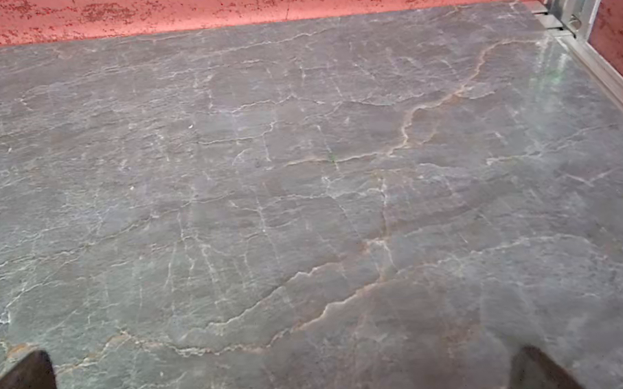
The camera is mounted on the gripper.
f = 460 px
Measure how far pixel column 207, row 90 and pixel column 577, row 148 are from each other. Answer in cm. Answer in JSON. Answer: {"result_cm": 25.6}
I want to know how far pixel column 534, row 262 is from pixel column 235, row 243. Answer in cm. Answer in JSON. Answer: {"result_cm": 15.2}
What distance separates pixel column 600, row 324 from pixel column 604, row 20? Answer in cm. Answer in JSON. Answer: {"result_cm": 33.2}
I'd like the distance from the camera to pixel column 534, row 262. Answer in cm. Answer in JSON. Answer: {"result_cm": 24.8}
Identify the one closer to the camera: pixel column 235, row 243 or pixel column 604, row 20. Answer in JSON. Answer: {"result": "pixel column 235, row 243"}
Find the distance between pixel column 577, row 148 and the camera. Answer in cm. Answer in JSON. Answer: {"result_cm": 29.9}
